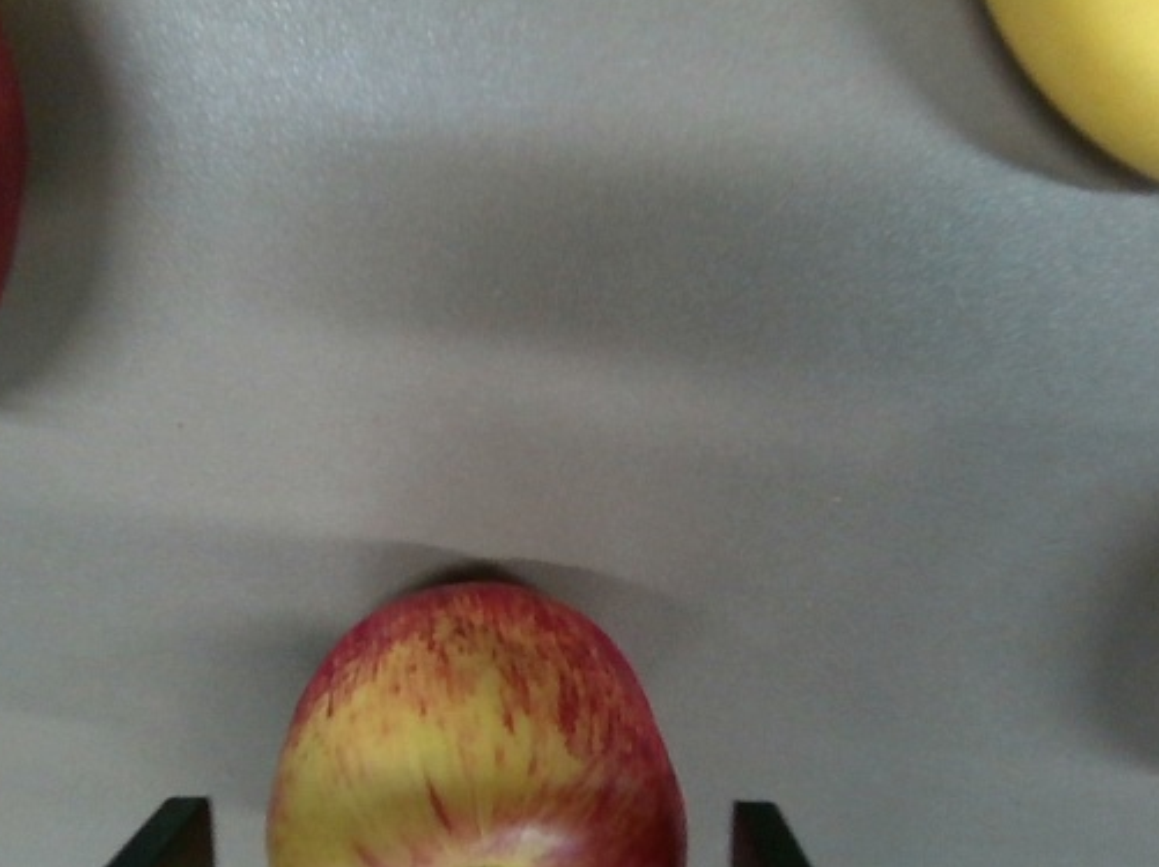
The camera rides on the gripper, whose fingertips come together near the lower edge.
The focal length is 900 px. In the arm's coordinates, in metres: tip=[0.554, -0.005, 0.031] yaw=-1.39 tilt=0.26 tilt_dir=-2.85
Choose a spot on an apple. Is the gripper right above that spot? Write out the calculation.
Apple: pixel (477, 808)
Going straight down, the gripper lands at: (471, 850)
Error right in the picture ≈ 0.003 m
Error up in the picture ≈ 0.029 m
Picture right, in the arm's axes = (cos(yaw), sin(yaw)) = (cos(-1.39), sin(-1.39)) = (0.180, -0.984)
Picture up, in the arm's axes = (-sin(yaw), cos(yaw)) = (0.984, 0.180)
Move = error right × picture right + error up × picture up = 0.003 × (0.180, -0.984) + 0.029 × (0.984, 0.180) = (0.029, 0.002) m
Goal = tip + move = (0.554, -0.005) + (0.029, 0.002) = (0.583, -0.003) m
Length of the move = √(0.029² + 0.002²) = 0.029 m
Lined up (within 0.02 m)? 0.029 ≥ 0.02, so no
